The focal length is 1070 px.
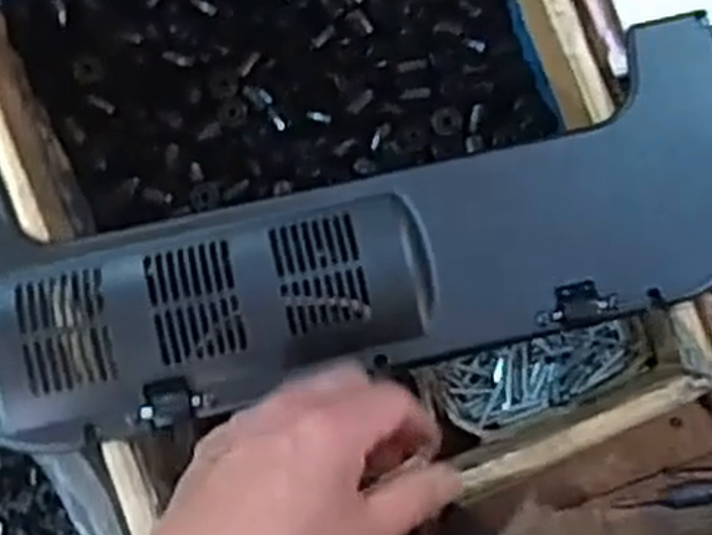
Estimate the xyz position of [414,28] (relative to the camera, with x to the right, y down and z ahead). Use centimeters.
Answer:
(4.1, -16.5, 73.3)

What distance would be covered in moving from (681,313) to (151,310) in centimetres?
30.4

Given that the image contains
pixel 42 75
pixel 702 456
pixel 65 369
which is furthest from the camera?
pixel 702 456

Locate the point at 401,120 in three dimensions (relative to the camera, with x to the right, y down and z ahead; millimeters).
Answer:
(33, -105, 757)

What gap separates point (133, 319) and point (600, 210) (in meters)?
0.27

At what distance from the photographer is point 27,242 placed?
2.011 feet

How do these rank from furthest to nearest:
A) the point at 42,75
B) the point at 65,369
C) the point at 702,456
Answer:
1. the point at 702,456
2. the point at 42,75
3. the point at 65,369

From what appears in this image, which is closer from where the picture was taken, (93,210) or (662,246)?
(662,246)

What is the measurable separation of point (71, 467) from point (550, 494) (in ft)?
1.25

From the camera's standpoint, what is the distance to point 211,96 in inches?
30.03

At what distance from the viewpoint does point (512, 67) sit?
73.4 centimetres

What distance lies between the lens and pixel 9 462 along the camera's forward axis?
2.099ft

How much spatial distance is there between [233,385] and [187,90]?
0.26 m

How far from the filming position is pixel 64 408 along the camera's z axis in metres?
0.59

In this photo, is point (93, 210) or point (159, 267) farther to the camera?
point (93, 210)

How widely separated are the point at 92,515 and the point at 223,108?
0.979ft

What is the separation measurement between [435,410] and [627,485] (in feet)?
0.67

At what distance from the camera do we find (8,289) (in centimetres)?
60.2

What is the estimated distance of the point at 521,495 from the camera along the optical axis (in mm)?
818

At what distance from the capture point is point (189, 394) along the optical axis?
1.954 ft

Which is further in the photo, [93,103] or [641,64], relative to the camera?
[93,103]

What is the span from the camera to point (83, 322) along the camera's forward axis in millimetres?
593

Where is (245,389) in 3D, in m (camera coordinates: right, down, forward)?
(-0.061, 0.068, 0.598)
